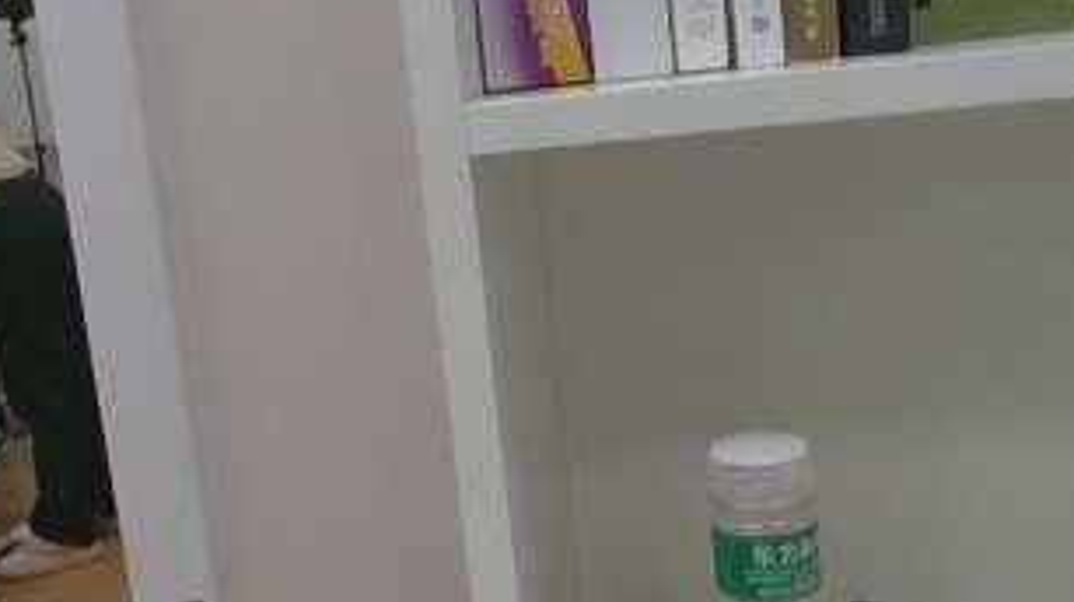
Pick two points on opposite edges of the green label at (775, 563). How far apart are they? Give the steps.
Actual span ≈ 3.8 cm
Endpoints: (715, 566), (816, 562)
Span in pixels = √((816 − 715)² + (566 − 562)²) = 101 px
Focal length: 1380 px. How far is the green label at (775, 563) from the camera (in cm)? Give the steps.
Depth = focal length × actual span / span in pixels = 1380 × 3.8 / 101 = 51.9 cm
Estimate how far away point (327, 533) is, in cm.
79.9
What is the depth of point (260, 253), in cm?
76.8
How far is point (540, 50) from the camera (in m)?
0.535
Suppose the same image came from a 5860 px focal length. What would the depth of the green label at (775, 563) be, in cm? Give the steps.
Depth = focal length × actual span / span in pixels = 5860 × 3.8 / 101 = 220.5 cm
